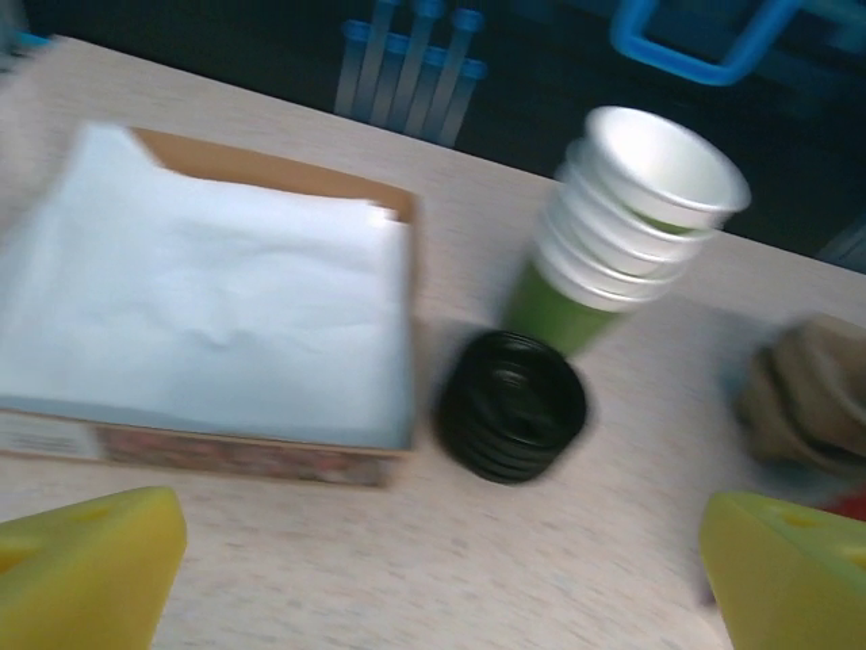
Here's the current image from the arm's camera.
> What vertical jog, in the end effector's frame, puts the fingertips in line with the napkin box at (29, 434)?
down: 8.3 cm
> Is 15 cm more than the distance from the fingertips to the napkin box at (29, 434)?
no
